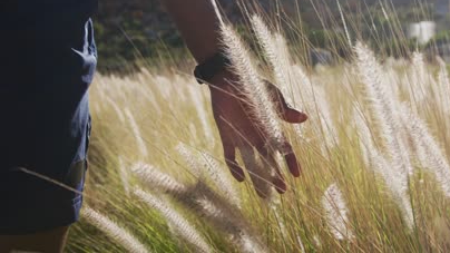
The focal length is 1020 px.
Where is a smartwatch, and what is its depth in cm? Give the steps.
Location: (211, 67)
Edge pixels: (196, 78), (226, 56)
Apparent size = sqrt((226 - 196)^2 + (78 - 56)^2) = 37 px
Physical size ≈ 5.2 cm
Distance = focal length * physical size / apparent size = 1020 * 5.2 / 37 = 143.4 cm
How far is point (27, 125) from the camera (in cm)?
125.3
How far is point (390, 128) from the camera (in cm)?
125.0
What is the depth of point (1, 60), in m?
1.249
